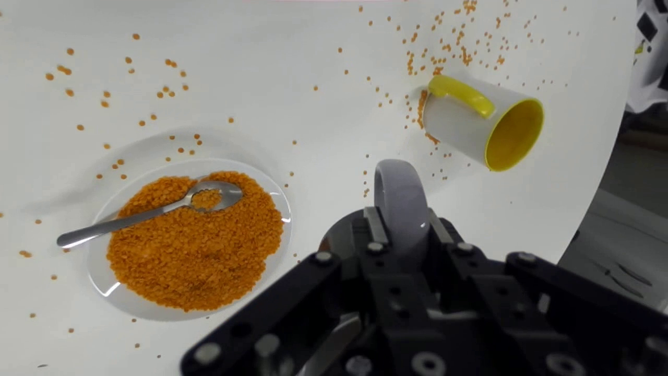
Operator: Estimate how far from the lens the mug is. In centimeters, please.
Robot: 34.5 cm
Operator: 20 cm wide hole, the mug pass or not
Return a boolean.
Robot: True
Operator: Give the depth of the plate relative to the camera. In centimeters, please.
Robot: 31.3 cm
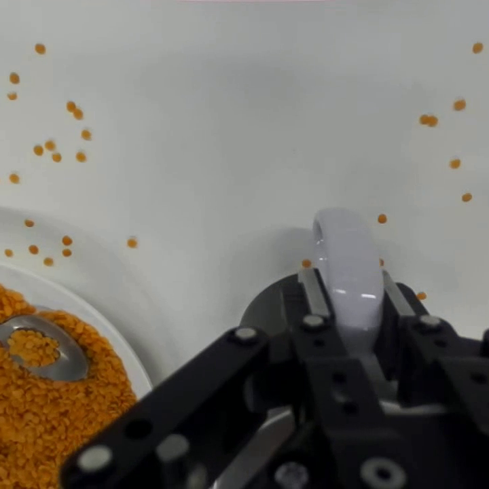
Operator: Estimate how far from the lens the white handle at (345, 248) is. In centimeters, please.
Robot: 15.4 cm
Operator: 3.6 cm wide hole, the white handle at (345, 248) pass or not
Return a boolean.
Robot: True
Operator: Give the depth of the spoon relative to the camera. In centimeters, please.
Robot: 23.6 cm
